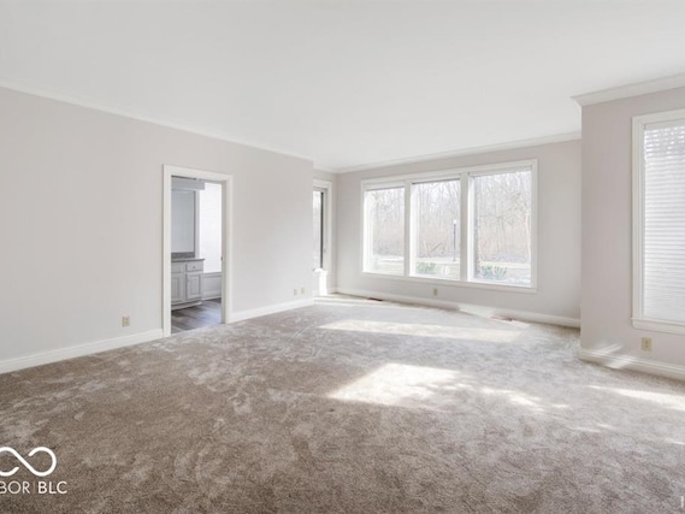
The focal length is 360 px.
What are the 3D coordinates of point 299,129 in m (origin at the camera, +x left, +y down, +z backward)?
(0.58, -1.70, -4.79)

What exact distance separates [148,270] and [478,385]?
149 inches

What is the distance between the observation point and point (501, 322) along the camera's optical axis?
5.31 metres

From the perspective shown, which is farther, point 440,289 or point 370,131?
point 440,289

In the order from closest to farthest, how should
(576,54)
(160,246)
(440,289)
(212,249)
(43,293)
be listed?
(576,54) < (43,293) < (160,246) < (440,289) < (212,249)

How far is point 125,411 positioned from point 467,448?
234 cm

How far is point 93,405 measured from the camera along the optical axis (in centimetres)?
266

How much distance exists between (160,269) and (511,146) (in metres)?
5.24

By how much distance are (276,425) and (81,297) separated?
2740mm

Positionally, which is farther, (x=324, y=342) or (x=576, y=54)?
(x=324, y=342)

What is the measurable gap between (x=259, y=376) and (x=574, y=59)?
3743mm

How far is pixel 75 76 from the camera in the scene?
3194 mm

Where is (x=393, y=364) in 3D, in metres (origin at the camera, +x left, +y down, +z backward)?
(-0.50, 1.06, -3.55)

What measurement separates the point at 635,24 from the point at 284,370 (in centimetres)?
376

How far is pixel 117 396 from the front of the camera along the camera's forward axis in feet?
9.21

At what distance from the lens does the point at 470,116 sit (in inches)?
168

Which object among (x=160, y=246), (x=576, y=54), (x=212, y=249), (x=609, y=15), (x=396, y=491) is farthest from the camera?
(x=212, y=249)

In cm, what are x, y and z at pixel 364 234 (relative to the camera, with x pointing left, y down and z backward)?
(-45, -48, -746)

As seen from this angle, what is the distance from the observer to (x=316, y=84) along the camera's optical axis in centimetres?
337

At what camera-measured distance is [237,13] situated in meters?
2.32

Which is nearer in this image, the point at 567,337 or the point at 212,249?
the point at 567,337

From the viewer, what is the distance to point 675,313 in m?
3.23

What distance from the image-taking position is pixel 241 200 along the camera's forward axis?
532cm
